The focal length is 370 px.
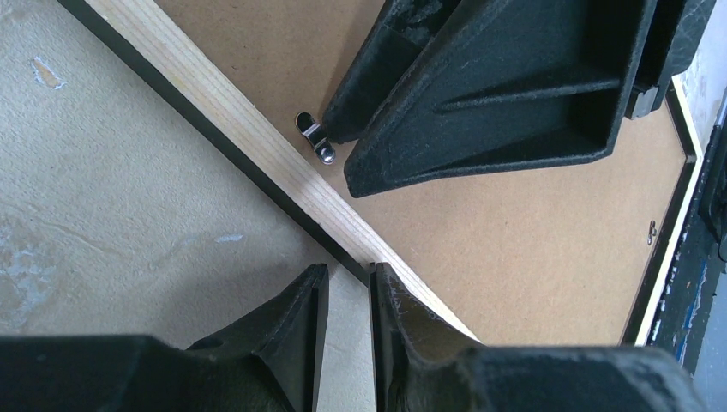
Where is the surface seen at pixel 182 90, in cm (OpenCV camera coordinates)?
(-5.7, -3.6, 11.1)

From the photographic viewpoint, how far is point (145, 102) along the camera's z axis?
0.121 metres

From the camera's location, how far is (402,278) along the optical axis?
15.8 centimetres

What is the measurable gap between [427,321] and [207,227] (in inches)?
3.47

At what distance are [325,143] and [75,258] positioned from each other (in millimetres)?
91

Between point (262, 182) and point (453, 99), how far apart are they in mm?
73

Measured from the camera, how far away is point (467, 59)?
0.097 m

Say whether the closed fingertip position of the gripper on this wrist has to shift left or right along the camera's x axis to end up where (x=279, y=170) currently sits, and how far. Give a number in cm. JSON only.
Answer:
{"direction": "left", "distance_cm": 2.3}

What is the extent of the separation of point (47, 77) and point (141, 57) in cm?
2.9

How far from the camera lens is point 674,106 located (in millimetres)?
345

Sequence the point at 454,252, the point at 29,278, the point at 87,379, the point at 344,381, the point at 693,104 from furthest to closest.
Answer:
the point at 693,104 > the point at 454,252 > the point at 344,381 > the point at 29,278 > the point at 87,379

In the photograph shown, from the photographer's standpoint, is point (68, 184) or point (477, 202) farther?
point (477, 202)

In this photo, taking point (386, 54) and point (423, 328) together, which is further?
point (386, 54)

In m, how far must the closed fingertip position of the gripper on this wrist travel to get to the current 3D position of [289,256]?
0.025

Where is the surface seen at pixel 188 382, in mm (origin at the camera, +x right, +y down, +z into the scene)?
(-20, 19, 41)

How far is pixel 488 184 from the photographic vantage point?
204 millimetres

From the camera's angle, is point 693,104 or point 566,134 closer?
point 566,134

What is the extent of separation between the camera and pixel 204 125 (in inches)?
4.96

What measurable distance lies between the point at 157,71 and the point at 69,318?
0.263ft

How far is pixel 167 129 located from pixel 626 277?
348mm

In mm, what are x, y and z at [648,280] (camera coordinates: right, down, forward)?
(252, 64, 329)

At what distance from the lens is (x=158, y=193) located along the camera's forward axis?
124 millimetres

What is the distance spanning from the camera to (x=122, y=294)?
119 millimetres

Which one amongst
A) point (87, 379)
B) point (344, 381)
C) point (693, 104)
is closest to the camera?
point (87, 379)

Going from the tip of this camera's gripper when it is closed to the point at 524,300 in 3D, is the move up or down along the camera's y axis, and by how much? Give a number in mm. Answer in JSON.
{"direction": "down", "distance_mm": 31}

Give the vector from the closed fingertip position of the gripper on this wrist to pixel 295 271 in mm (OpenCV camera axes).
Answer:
(-23, 0, 3)

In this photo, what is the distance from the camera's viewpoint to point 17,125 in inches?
4.11
